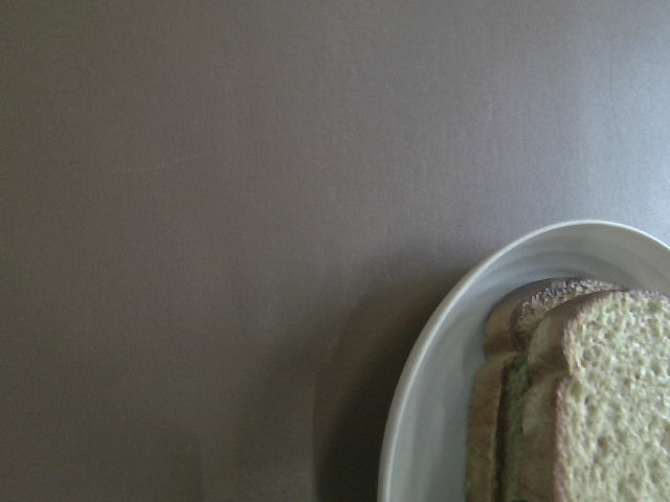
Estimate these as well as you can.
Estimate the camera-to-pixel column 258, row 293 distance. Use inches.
6.7 in.
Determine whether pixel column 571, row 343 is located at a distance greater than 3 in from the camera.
Yes.
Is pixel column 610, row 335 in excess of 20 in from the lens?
No.
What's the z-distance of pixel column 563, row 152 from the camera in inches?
9.1 in.
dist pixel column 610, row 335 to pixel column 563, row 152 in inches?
3.9 in.
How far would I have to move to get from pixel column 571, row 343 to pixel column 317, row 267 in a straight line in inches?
3.6 in.
